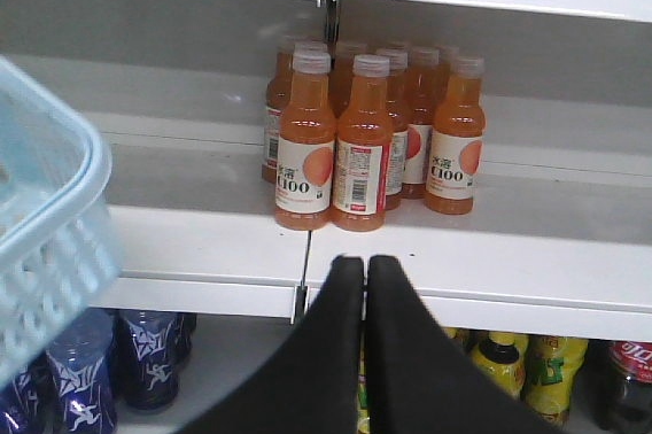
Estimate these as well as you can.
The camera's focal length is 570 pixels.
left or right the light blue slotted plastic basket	left
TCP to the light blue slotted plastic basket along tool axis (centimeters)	18.8
